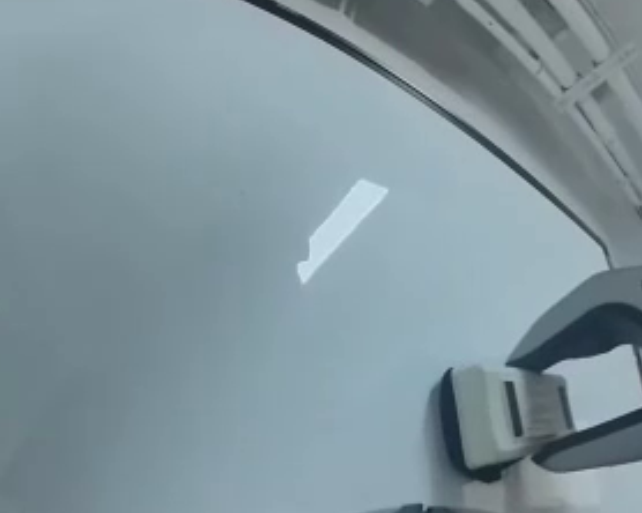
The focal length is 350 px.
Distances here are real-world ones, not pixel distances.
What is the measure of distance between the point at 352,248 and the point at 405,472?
130 millimetres

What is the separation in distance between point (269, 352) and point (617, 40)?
2284mm

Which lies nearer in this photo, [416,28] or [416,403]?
[416,403]

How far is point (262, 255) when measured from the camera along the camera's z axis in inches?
7.13

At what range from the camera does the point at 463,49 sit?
162.5 centimetres

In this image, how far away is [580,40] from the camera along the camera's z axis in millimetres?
1066

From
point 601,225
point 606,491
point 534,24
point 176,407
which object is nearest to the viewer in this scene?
point 176,407

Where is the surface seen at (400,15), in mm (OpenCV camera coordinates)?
(279, -1058, 1404)

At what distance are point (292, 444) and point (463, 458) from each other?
0.101 metres

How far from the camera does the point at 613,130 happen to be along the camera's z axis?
1.300 meters

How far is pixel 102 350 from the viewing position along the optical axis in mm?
130

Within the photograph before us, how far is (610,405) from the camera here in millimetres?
273

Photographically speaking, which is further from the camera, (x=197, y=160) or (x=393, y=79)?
(x=393, y=79)

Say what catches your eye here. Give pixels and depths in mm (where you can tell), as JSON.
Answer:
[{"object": "eraser", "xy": [502, 421], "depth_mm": 137}, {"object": "board", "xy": [33, 253]}]

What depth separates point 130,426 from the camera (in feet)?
0.392

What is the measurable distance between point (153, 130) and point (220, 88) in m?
0.059

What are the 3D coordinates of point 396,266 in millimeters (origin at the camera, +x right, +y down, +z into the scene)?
(47, 6, 219)

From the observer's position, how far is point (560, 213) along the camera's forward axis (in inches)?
17.18
